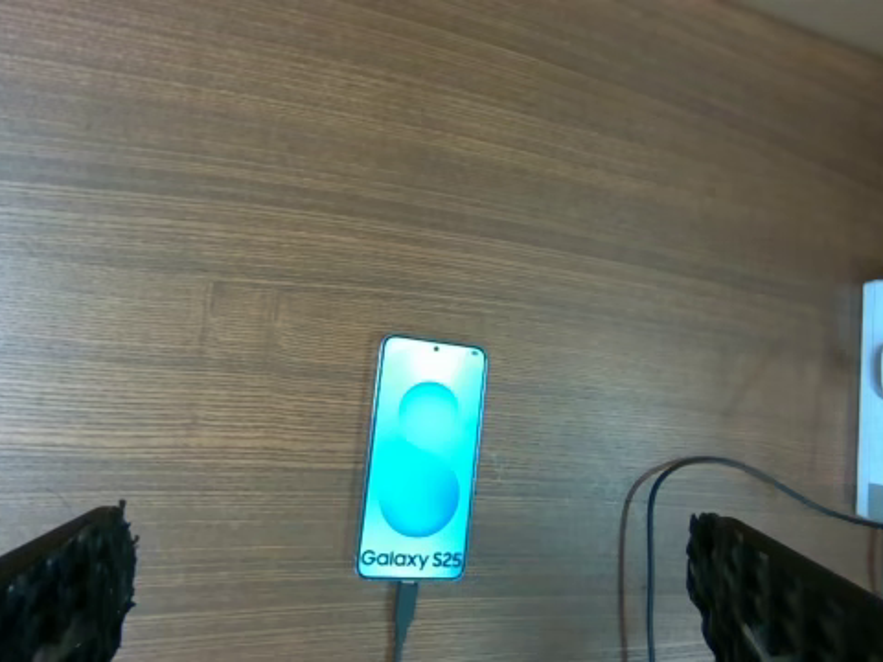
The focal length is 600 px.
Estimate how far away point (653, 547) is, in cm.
42.9
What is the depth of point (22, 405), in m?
0.31
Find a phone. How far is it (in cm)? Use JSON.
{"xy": [431, 376], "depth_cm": 37.2}
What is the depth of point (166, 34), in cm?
34.2
